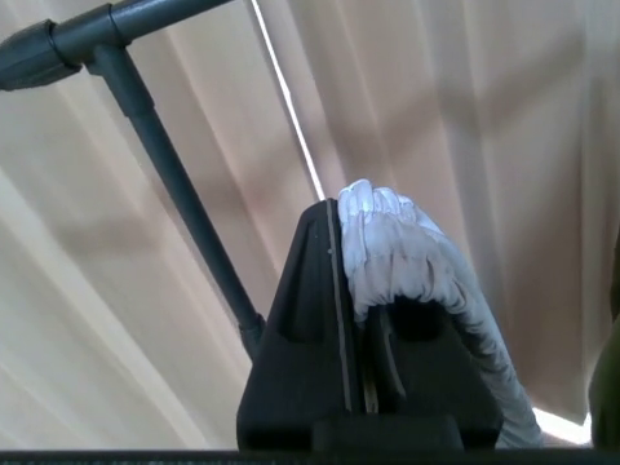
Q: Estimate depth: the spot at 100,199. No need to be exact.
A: 61 cm
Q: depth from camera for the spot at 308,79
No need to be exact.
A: 55 cm
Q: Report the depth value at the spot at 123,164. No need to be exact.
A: 59 cm
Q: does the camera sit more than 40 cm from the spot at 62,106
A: Yep
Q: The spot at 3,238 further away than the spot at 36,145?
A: Yep
